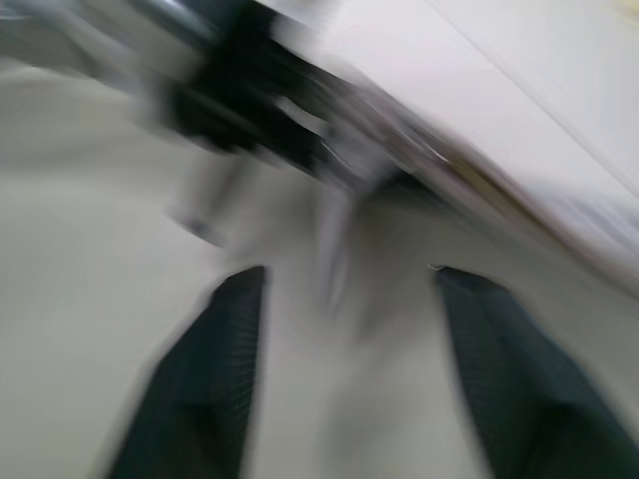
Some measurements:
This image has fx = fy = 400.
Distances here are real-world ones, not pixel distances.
Straight-line distance, the point at (544, 340) to the point at (597, 156): 0.240 meters.
The scene depth at the point at (544, 340) is 0.066 meters.
The point at (337, 406) is at a depth of 0.125 meters.
From the viewpoint, the point at (584, 137) is farther than the point at (583, 372) by approximately 0.193 meters.
Between the point at (182, 19) and the point at (227, 287), the nearer to the camera turns out to be the point at (227, 287).
The point at (597, 156) appears at a camera distance of 0.247 meters.
Straight-line distance, the point at (337, 406) to the point at (584, 137): 0.247 meters.
